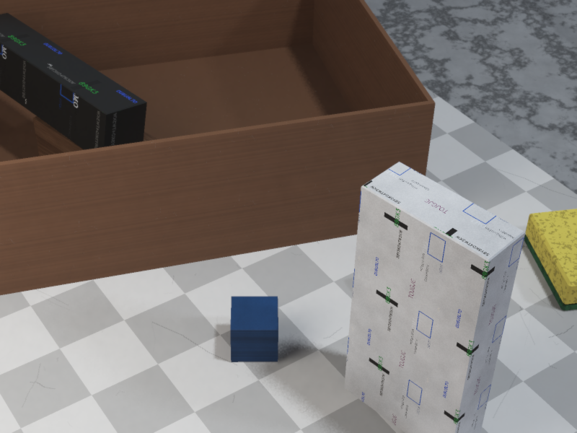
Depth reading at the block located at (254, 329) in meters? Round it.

0.71

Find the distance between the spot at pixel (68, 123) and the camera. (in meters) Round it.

0.83

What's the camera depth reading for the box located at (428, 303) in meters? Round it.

0.60

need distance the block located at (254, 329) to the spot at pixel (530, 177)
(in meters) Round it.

0.33

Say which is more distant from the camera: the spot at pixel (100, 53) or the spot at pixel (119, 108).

spot at pixel (100, 53)

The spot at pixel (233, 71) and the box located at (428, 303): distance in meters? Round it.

0.48

